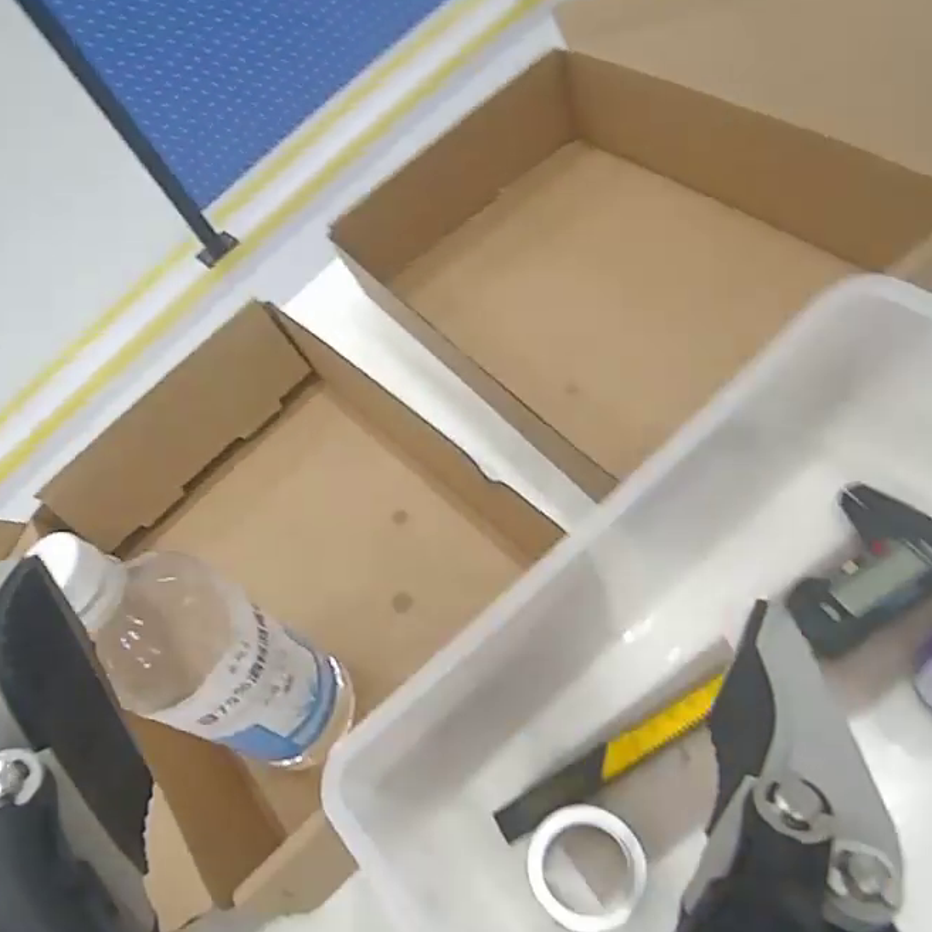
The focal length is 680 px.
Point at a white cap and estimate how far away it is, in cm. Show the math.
Position in the image: (91, 582)
Endpoints: (57, 533), (116, 612)
Span in the image = √((116 - 57)² + (612 - 533)²) = 99 px
Actual span ≈ 3.4 cm
Distance from the camera = focal length × actual span / span in the image = 680 × 3.4 / 99 = 23.4 cm
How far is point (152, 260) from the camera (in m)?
2.248
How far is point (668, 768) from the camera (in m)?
0.298
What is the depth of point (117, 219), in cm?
210.9
